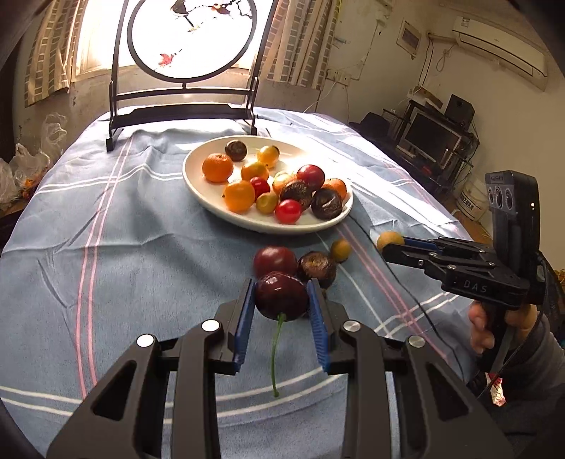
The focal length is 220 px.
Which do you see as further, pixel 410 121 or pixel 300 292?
pixel 410 121

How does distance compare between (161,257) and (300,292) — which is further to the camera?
(161,257)

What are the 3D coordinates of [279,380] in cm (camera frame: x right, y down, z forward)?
(-0.1, 11.8, 14.4)

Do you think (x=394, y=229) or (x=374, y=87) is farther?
(x=374, y=87)

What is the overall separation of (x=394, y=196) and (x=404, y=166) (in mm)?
794

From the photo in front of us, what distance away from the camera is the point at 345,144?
0.61 metres

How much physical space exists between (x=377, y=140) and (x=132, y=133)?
1269 mm

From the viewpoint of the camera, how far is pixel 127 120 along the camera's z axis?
35.7 centimetres

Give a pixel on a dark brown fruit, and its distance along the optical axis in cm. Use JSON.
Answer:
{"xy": [317, 267], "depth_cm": 21.2}

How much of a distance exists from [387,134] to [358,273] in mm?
1313

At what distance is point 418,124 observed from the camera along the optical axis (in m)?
1.28

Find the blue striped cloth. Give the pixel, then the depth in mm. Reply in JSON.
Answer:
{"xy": [124, 265], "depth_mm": 178}

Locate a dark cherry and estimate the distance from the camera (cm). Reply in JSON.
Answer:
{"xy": [281, 296], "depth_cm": 10.6}

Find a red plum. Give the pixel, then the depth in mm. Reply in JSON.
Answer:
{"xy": [274, 260], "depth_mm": 191}

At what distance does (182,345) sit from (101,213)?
25.2 centimetres

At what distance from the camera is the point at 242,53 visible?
0.39 meters

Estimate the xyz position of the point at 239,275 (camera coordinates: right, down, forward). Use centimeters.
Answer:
(-4.0, 4.3, 20.9)

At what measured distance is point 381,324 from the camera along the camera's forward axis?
7.79 inches

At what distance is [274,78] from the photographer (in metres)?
0.89

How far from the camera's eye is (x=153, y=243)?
0.20 metres

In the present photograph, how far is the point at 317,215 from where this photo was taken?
287 millimetres
